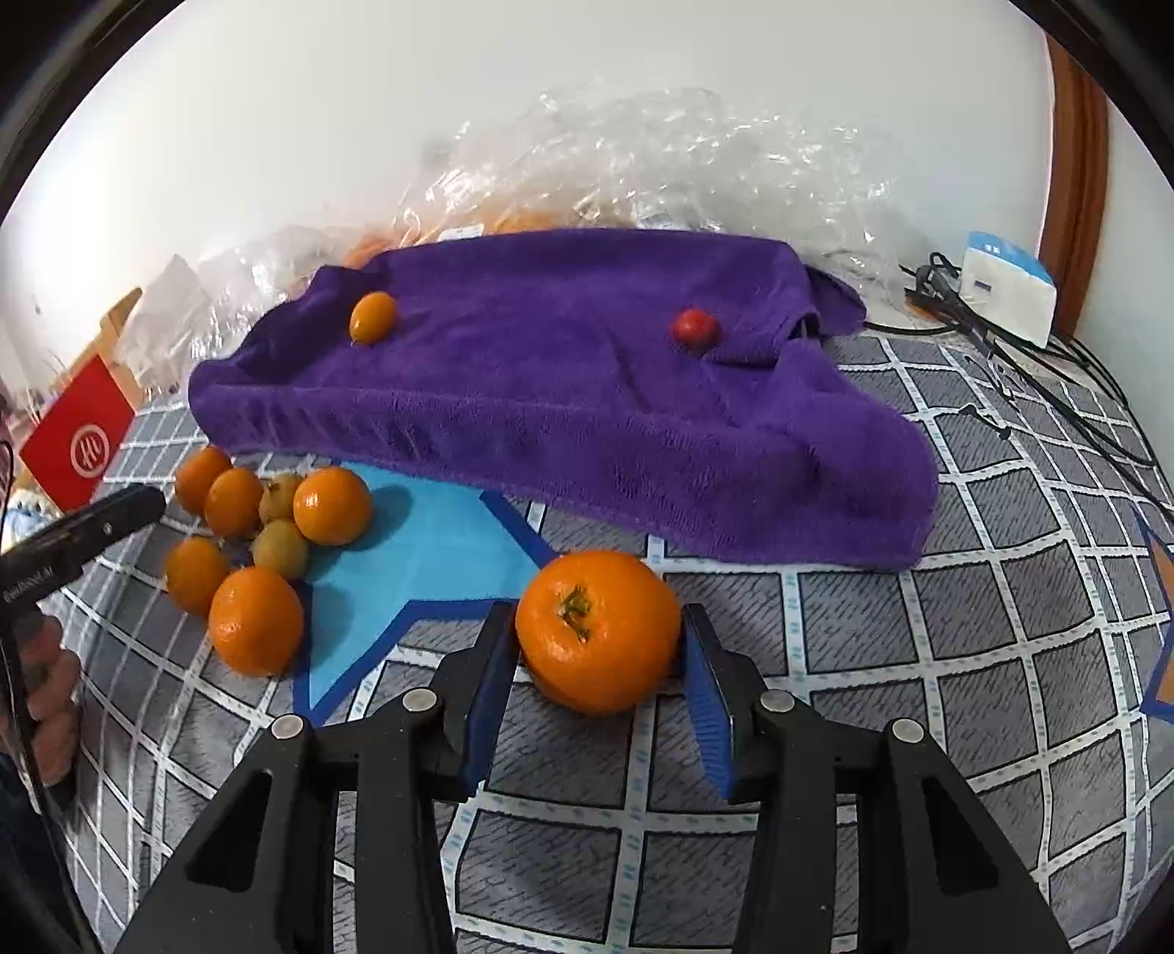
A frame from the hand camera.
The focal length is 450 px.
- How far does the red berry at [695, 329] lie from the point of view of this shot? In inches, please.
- About 7.6 in
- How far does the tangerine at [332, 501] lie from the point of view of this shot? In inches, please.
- About 5.8 in
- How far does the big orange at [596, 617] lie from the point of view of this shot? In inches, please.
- About 3.8 in
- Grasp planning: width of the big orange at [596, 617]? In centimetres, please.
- About 3.9 cm
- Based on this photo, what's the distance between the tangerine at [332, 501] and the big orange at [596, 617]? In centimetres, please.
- About 11.2 cm
